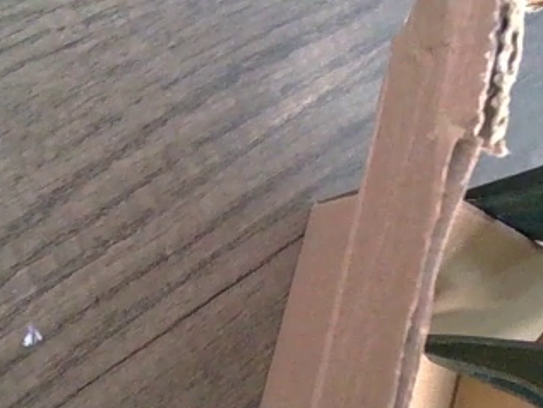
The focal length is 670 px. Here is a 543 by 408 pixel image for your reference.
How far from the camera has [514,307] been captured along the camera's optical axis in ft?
0.732

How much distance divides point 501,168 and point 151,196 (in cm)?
16.5

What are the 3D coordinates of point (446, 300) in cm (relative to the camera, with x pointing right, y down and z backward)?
(5.7, 3.2, -21.7)

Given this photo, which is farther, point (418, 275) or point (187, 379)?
point (187, 379)

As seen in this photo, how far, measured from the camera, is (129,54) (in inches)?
8.53

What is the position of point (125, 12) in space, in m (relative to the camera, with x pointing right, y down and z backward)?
(-0.045, -0.059, -0.217)

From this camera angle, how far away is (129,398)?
206 mm

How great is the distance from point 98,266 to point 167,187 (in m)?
0.034

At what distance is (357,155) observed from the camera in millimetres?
260

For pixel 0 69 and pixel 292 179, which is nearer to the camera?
pixel 0 69

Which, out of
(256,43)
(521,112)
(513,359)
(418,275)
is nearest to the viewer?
(418,275)

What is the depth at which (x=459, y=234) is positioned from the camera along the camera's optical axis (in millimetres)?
214

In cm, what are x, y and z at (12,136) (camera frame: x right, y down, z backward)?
(-7.4, -1.9, -19.6)

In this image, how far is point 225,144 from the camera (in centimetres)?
23.1

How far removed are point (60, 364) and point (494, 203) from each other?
0.144 m

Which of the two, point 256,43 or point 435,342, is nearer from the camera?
point 435,342

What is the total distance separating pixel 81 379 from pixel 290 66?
0.130 m

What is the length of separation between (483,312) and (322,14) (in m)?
0.123

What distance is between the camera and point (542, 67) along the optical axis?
320 mm

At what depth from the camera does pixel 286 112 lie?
245mm

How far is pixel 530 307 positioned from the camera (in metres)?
0.225

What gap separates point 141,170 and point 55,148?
2.7 cm

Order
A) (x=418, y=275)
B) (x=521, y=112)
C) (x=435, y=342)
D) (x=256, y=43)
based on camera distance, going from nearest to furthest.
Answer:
1. (x=418, y=275)
2. (x=435, y=342)
3. (x=256, y=43)
4. (x=521, y=112)
